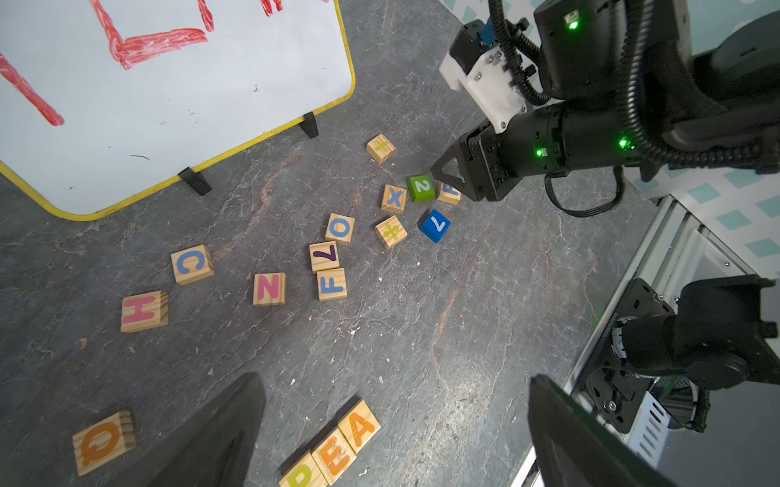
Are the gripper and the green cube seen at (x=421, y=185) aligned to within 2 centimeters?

no

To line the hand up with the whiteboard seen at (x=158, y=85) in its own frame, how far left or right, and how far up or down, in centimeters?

The gripper should go 22.3 centimeters left and 9.1 centimeters up.

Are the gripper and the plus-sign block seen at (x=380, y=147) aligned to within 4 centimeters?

yes

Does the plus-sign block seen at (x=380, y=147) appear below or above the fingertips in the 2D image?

In the 2D image, the plus-sign block seen at (x=380, y=147) is above the fingertips.

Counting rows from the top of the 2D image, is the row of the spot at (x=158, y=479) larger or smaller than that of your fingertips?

The row number is larger for the spot at (x=158, y=479).

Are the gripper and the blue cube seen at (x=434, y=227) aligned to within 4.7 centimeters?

no

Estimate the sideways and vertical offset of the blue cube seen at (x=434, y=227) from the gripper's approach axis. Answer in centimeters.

To center the blue cube seen at (x=434, y=227) on the tool axis, the gripper moves 5.5 centimeters right and 6.3 centimeters down.

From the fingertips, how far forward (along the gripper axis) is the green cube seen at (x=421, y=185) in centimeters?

Still 30.2 centimeters.

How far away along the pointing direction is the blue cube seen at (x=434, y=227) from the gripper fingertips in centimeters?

26.0 centimeters forward.

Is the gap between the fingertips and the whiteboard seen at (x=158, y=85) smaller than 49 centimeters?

yes

